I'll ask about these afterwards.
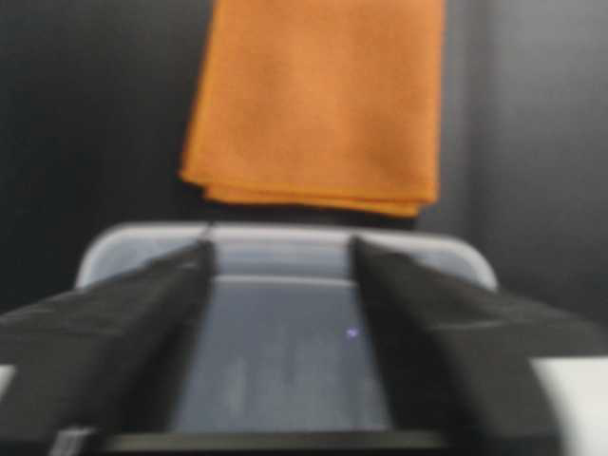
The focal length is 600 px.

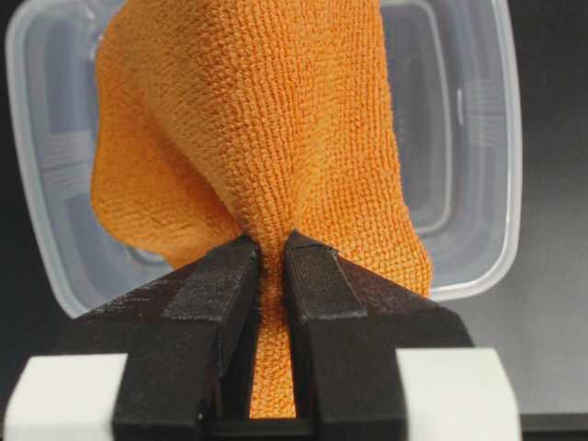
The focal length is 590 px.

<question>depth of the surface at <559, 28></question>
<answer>11.1 in</answer>
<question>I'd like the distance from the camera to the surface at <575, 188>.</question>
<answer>11.4 in</answer>
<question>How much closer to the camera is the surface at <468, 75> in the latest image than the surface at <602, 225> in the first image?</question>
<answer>4.0 in</answer>
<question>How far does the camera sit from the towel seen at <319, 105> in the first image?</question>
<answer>14.6 in</answer>
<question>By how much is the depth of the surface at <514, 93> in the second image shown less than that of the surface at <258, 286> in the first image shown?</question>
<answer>4.1 in</answer>
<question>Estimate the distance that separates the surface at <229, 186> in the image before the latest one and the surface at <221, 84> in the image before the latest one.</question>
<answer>2.6 in</answer>
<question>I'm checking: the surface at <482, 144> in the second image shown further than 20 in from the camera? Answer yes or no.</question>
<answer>no</answer>
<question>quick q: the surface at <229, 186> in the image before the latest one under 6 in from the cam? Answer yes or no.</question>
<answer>no</answer>
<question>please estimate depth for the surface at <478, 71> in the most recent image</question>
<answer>10.6 in</answer>
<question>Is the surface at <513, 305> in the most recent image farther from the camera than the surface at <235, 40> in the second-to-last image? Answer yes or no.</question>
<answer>no</answer>
